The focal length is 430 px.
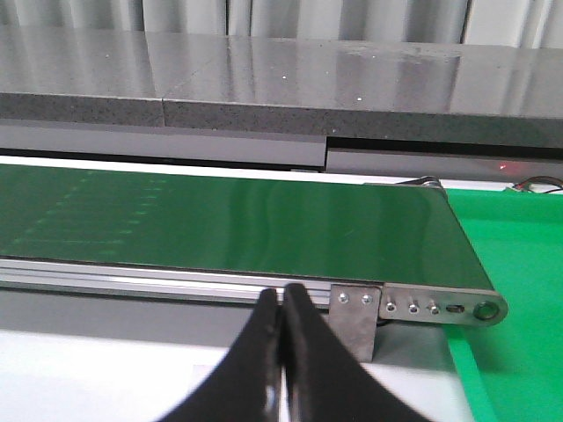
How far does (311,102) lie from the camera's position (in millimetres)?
555

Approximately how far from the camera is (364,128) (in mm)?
543

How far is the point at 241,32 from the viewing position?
985mm

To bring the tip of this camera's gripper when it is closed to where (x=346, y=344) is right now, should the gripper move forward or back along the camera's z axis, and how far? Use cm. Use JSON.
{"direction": "forward", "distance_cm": 19.0}

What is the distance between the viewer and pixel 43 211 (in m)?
0.363

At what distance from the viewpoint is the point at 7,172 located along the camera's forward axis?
42.3 cm

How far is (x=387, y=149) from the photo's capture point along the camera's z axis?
0.572m

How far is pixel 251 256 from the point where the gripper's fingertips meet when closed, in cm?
19.7

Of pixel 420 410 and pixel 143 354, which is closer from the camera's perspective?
pixel 420 410

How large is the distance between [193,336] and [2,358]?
0.446ft

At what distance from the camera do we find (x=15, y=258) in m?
0.307

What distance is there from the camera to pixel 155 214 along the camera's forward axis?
1.189 feet

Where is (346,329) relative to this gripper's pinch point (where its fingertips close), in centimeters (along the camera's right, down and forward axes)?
(4.2, 5.7, 18.4)

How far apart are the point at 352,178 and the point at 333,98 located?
0.108m

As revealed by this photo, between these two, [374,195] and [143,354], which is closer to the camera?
[143,354]

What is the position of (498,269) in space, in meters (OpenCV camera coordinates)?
(0.198, 0.063, 0.402)

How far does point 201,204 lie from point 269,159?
0.223 metres

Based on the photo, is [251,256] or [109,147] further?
[109,147]

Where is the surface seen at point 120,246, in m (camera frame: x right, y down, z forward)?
(-0.123, 0.033, 0.322)

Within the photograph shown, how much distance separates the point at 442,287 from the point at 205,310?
0.623ft

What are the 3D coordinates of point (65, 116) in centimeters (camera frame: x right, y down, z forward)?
(-28.7, -11.2, 56.8)

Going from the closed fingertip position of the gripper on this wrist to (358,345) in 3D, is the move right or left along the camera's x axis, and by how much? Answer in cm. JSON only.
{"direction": "right", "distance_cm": 5.1}

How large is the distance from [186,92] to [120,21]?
22.33 inches

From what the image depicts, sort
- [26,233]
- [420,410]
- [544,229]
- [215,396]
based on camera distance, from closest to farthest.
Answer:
[215,396]
[420,410]
[26,233]
[544,229]

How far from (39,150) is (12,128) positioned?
42 millimetres

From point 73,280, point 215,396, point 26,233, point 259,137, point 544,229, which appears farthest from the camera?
point 259,137

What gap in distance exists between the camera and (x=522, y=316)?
345 mm
